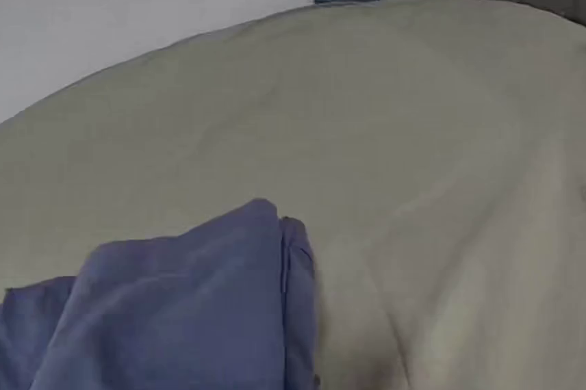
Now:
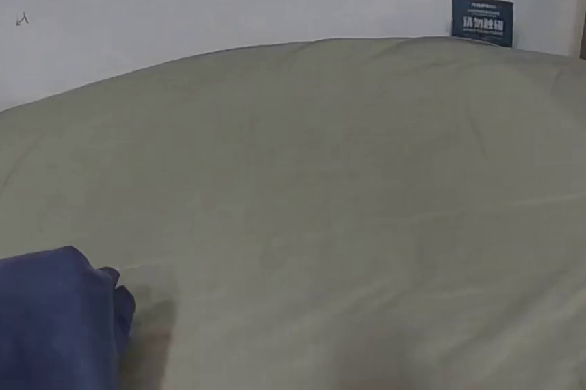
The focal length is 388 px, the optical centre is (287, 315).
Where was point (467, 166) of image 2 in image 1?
[280, 120]
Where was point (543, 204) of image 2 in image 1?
[359, 134]
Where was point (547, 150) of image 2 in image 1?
[378, 81]
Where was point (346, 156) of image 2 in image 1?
[160, 146]
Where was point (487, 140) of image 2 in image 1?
[310, 90]
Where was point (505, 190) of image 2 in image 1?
[317, 132]
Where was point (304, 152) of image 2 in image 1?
[126, 154]
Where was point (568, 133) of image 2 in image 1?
[410, 59]
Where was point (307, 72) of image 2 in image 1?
[156, 75]
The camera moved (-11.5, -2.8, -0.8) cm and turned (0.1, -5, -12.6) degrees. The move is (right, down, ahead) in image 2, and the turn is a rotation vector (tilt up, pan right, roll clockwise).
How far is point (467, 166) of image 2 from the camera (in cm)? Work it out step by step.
In image 1: (280, 120)
Lens distortion: too large to triangulate
Estimated depth ≈ 33.8 cm
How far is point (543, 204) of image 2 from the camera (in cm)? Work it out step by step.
In image 1: (359, 134)
Lens distortion: too large to triangulate
Estimated depth ≈ 29.1 cm
